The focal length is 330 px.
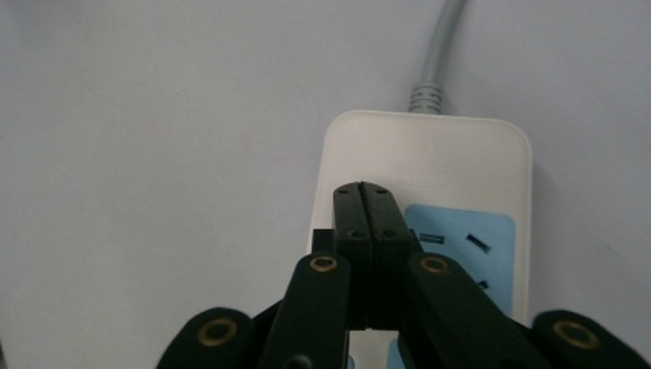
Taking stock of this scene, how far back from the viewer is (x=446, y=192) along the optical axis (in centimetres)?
10.9

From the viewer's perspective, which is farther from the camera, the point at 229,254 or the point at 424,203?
the point at 229,254

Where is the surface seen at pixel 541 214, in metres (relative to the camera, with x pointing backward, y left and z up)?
(-0.130, -0.084, -0.012)

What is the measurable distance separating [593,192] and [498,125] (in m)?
0.053

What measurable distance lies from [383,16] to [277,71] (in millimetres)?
58

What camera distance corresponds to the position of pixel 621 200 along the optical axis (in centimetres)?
12.5

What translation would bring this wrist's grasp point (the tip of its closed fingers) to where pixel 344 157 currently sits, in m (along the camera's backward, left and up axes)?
(-0.007, 0.002, 0.016)

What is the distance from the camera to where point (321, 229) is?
9.0cm

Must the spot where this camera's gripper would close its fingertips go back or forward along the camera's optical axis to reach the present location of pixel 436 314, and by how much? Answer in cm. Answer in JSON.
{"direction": "back", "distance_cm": 5.8}

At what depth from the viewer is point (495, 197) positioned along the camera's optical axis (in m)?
0.106

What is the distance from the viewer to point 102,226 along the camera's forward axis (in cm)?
16.4

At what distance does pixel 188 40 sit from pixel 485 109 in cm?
15.5

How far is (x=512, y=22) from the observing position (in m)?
0.148

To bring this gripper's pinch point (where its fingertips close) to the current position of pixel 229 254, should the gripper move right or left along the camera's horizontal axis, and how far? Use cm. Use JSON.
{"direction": "left", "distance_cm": 5.1}

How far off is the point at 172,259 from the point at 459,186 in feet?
0.417

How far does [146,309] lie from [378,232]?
12.9 centimetres

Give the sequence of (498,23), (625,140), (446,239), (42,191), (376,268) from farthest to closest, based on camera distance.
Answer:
(42,191)
(498,23)
(625,140)
(446,239)
(376,268)

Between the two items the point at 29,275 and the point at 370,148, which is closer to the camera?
the point at 370,148

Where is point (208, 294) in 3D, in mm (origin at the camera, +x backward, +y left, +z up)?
(-147, 51, -48)

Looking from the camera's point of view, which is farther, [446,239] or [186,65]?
[186,65]

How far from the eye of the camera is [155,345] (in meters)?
0.146

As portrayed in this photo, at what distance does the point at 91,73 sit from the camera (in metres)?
0.188

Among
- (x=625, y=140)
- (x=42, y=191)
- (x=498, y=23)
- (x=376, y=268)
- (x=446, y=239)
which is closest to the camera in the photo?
(x=376, y=268)

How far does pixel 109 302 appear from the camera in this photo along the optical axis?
0.154 m

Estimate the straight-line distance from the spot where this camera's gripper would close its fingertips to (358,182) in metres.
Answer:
0.008

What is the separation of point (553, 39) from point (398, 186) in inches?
4.03

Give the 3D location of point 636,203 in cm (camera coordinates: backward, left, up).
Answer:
(-12.4, -11.6, -0.7)
